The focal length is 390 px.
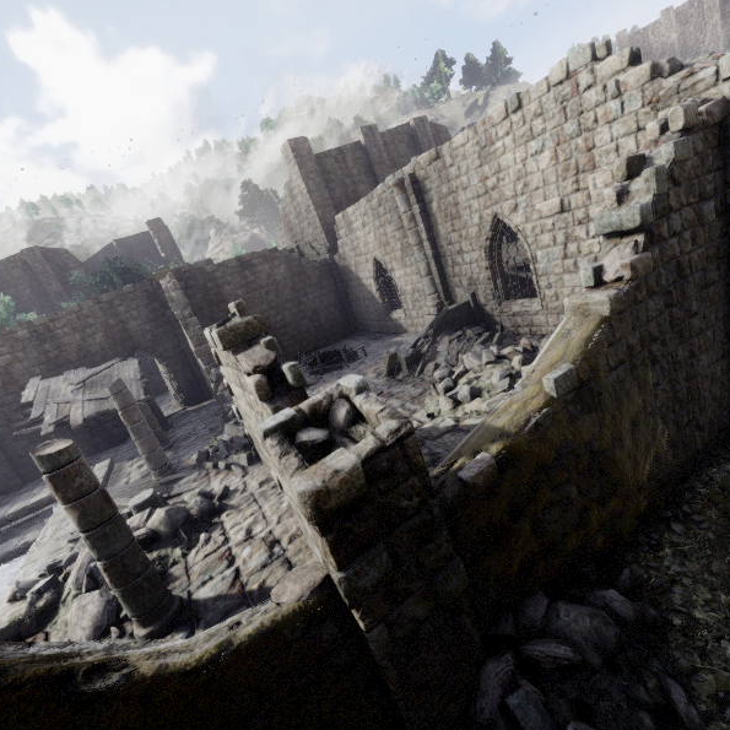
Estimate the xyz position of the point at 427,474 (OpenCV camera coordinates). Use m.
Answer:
(0.70, 1.21, 4.33)

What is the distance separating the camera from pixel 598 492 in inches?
251

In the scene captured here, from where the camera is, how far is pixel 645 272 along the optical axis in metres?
6.62

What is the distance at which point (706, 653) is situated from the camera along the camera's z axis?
5.07 m

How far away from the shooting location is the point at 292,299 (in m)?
23.9

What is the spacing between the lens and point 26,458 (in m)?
18.9

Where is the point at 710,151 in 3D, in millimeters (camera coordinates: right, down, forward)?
(6417, -3953, 7140)

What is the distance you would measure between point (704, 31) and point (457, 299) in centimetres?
6502

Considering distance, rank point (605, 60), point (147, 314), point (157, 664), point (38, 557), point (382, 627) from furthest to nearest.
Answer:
point (147, 314) > point (38, 557) > point (605, 60) > point (382, 627) > point (157, 664)

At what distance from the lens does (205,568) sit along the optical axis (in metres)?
7.38

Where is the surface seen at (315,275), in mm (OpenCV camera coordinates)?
(-2973, -5529, 24393)

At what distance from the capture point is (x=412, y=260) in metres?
17.6

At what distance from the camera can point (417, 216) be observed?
1547cm

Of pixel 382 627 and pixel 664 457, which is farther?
pixel 664 457

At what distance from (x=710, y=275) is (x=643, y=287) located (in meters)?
2.25

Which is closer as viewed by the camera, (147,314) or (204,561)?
(204,561)

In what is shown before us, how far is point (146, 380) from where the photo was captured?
16.4 metres

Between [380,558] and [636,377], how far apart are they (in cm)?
566

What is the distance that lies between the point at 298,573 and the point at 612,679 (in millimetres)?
4281

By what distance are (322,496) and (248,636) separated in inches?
68.9

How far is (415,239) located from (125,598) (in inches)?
564

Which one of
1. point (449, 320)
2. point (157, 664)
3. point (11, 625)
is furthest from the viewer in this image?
point (449, 320)

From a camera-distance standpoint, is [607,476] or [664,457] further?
[664,457]
